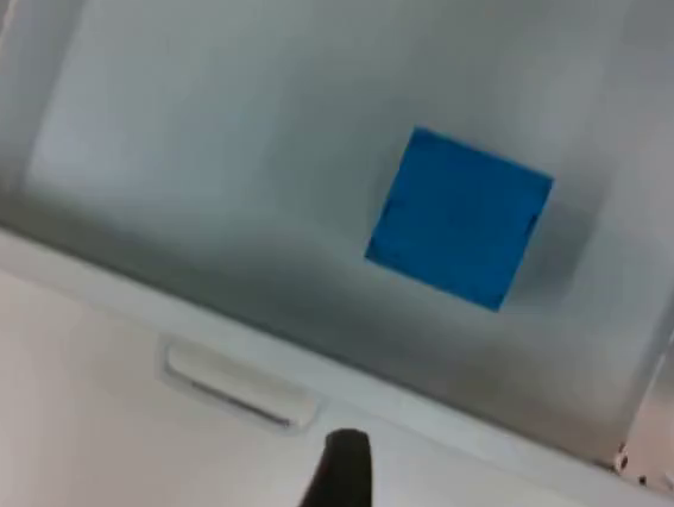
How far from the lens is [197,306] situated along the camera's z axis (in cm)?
29.9

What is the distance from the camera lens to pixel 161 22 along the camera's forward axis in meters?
0.322

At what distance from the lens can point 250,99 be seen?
1.033 feet

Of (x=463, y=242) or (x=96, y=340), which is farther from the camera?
(x=96, y=340)

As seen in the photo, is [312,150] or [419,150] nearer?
[419,150]

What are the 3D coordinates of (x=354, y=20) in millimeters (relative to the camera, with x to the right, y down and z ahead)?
(8, -99, 315)

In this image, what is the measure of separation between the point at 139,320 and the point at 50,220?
0.060 m

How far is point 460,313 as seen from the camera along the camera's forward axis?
0.299 metres

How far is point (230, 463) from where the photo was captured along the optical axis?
29.7cm

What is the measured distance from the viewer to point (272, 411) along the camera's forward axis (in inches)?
11.77

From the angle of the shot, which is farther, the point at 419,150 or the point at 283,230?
the point at 283,230

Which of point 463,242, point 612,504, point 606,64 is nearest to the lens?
point 463,242

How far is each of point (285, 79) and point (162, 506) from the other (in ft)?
0.614

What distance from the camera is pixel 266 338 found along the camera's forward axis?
290mm

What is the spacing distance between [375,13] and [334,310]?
0.127 m

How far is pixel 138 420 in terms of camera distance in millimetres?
301

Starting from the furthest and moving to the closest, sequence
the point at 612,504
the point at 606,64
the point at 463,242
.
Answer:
the point at 606,64
the point at 612,504
the point at 463,242

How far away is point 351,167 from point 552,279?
0.095 metres

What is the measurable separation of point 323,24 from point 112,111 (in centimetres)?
9.8

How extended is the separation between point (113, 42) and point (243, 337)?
0.141m

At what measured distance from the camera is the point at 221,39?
31.9 cm

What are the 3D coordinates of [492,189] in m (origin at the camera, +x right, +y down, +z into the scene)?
(0.054, -0.022, 0.255)

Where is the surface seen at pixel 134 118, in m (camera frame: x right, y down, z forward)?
(-0.087, -0.058, 0.317)
